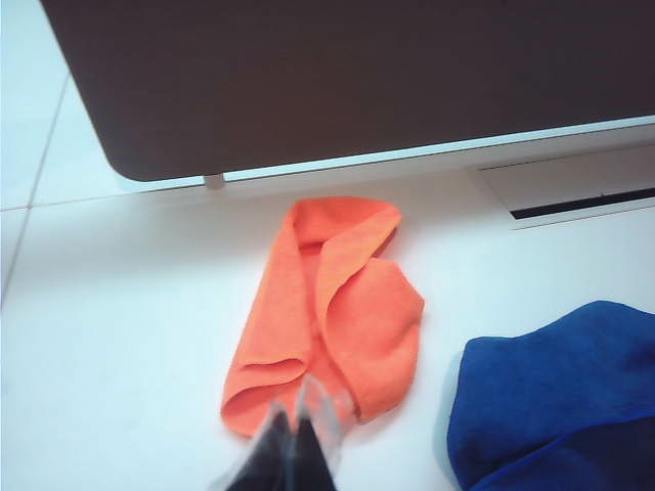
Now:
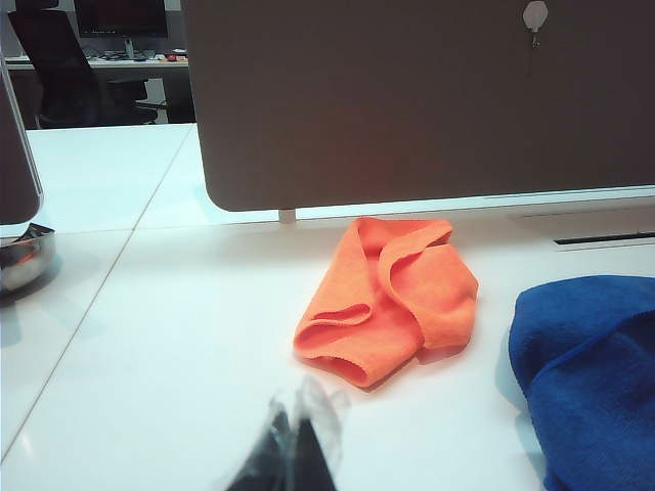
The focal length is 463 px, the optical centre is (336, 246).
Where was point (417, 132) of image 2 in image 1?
[364, 81]
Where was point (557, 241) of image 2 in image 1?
[514, 214]
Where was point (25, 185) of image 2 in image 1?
out of view
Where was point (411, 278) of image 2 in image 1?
[351, 308]
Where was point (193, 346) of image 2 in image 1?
[109, 412]
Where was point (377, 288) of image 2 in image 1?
[314, 319]
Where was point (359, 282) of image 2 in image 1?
[295, 308]
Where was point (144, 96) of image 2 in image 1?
out of view
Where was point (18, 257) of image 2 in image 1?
out of view
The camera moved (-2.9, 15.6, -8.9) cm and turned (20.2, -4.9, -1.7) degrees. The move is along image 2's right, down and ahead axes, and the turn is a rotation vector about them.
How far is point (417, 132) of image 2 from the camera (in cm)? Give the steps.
In image 1: (364, 81)
Lens distortion: small
Without the rotation = (364, 81) rotated by (-20.2, 4.9, 1.7) degrees = (404, 252)
Parallax in y = 252 - 132 = 120 px
Pixels from centre = 252 - 246 = 6 px
Depth = (focal length · move down - pixels from centre · move ahead) / parallax = (463 · 15.6 - 6 · (-8.9)) / 120 = (7222.8 - (-53.4)) / 120 = 7276.2 / 120 = 60.6 cm
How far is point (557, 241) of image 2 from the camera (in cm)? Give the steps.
In image 1: (514, 214)
Lens distortion: small
Without the rotation = (514, 214) rotated by (-20.2, 4.9, 1.7) degrees = (569, 390)
Parallax in y = 390 - 241 = 149 px
Pixels from centre = 390 - 246 = 144 px
Depth = (focal length · move down - pixels from centre · move ahead) / parallax = (463 · 15.6 - 144 · (-8.9)) / 149 = (7222.8 - (-1281.6)) / 149 = 8504.4 / 149 = 57.1 cm
